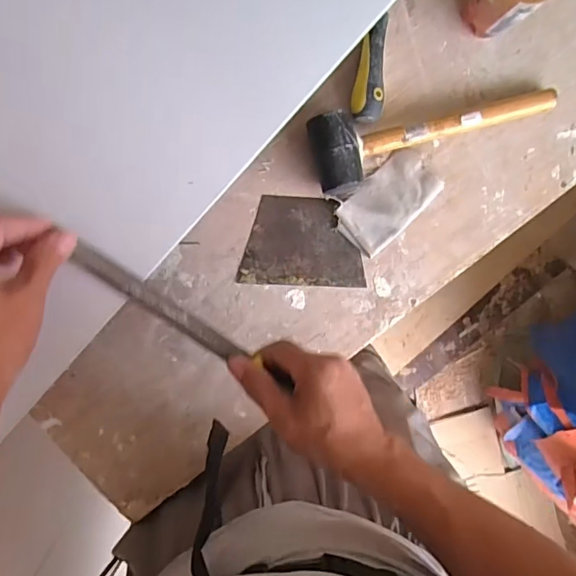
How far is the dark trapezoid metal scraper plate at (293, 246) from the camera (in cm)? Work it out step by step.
Endpoints: (236, 275), (365, 275)
Real size ~ 14.5 cm
Size in the image = 365 - 236 = 129 px
Focal length ~ 490 px
Depth = focal length * real size / size in the image = 490 * 14.5 / 129 = 55.1 cm
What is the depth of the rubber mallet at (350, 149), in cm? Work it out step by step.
Endpoints: (315, 168), (554, 89)
Real size ~ 27.0 cm
Size in the image = sqrt((554 - 315)**2 + (168 - 89)**2) = 252 px
Depth = focal length * real size / size in the image = 490 * 27.0 / 252 = 52.5 cm
